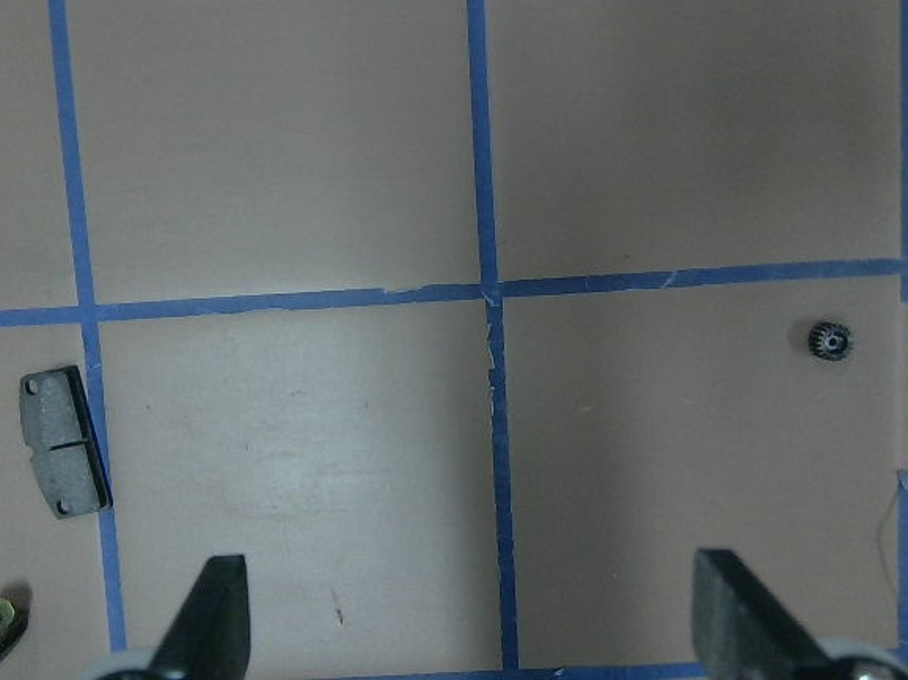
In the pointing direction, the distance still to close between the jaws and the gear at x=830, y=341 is 26.7 cm.
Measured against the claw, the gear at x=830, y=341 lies right.
